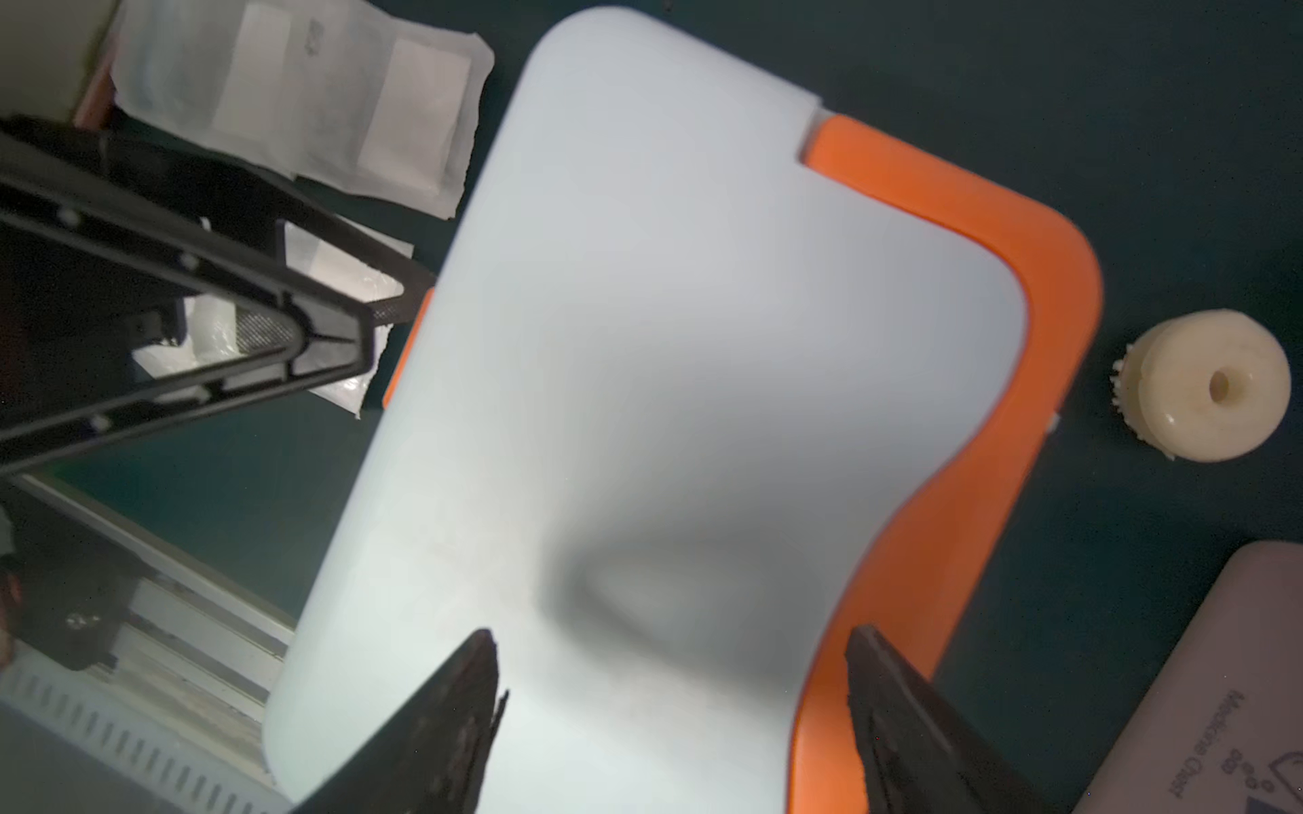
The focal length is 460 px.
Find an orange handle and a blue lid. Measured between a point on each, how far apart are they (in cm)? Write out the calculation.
Orange handle: pixel (1063, 279), depth ≈ 10.5 cm
Blue lid: pixel (706, 352), depth ≈ 11.1 cm
Offset in the image plane ≈ 8.3 cm
Depth offset = 11.1 − 10.5 = 0.6 cm
Straight-line distance = √(offset in the image plane² + depth offset²) = √(8.3² + 0.6²) = 8.3 cm
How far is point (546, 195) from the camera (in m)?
0.112
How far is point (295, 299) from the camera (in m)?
0.108
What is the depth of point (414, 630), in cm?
11.4
